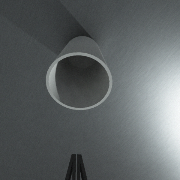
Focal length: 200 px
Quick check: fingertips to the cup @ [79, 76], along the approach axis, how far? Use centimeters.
15.3
